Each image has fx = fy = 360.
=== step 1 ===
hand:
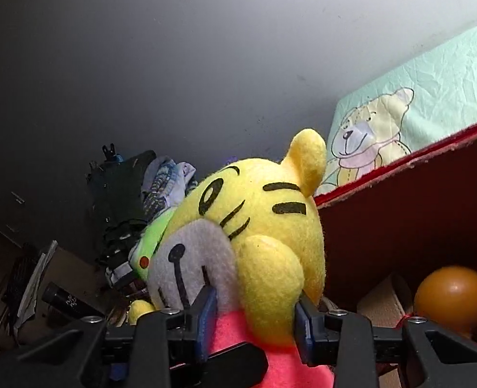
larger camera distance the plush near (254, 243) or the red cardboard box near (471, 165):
The red cardboard box
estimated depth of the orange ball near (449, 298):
19.6 centimeters
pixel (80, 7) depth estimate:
63.9 centimeters
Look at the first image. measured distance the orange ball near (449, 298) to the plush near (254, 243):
15.3 centimeters
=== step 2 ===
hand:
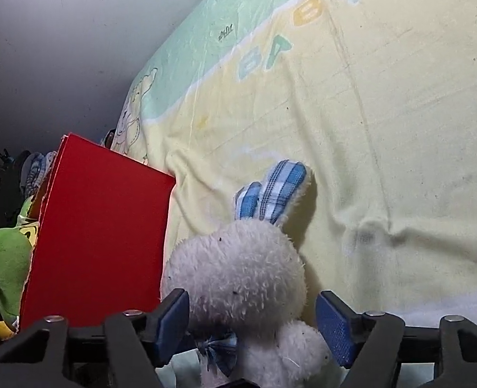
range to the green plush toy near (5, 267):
33.6 centimeters
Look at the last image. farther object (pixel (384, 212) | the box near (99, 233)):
The box near (99, 233)
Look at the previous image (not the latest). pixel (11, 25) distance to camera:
71.7 centimeters
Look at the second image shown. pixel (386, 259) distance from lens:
16.1 centimeters
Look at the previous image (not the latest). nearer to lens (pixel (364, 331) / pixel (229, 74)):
Pixel (364, 331)
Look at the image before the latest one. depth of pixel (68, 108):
90.1 centimeters
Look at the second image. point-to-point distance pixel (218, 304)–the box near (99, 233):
19.0 centimeters
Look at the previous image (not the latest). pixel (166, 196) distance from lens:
72.0 centimeters
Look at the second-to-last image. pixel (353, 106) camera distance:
57.5 centimeters
